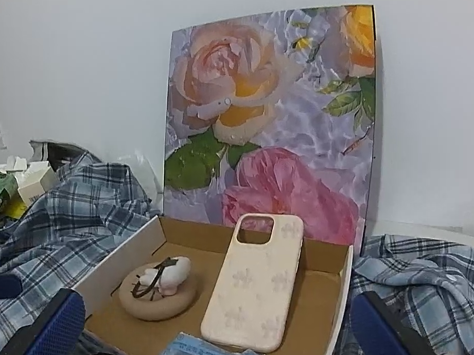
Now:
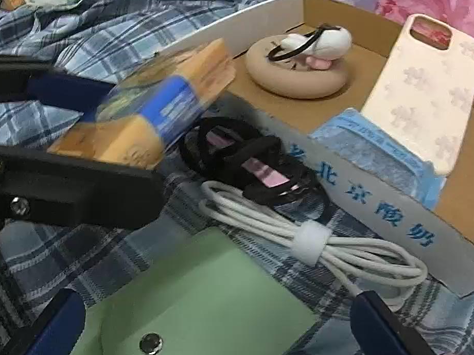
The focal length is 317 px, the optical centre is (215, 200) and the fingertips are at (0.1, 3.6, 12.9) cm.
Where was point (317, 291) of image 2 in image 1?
out of view
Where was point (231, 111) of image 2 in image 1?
[107, 349]
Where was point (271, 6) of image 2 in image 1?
[135, 241]
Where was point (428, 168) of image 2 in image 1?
out of view
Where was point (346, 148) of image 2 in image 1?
out of view
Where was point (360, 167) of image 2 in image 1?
out of view
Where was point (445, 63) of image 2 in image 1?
[267, 255]
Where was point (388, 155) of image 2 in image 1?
out of view
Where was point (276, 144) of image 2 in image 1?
out of view
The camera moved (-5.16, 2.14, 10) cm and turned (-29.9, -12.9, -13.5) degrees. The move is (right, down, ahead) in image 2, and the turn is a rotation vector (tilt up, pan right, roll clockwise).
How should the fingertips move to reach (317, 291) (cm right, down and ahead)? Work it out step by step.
In image 1: out of view, so can't triangulate
Depth ≈ 13.6 cm
Right of the camera ≈ 4.7 cm
Down from the camera ≈ 4.2 cm
From the fingertips = (right, down, depth) − fingertips = (4.7, 4.2, 13.6) − (0.1, 3.6, 12.9) = (4.6, 0.6, 0.7) cm
If I closed now, would that point be between the fingertips? maybe
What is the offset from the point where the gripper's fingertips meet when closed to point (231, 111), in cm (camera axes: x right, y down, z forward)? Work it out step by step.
In image 1: (107, 349)
Lens distortion: too large to triangulate
Depth ≈ 17.4 cm
Right of the camera ≈ 0.9 cm
Down from the camera ≈ -5.1 cm
From the fingertips = (right, down, depth) − fingertips = (0.9, -5.1, 17.4) − (0.1, 3.6, 12.9) = (0.8, -8.7, 4.5) cm
If I closed now, would that point be between the fingertips? no
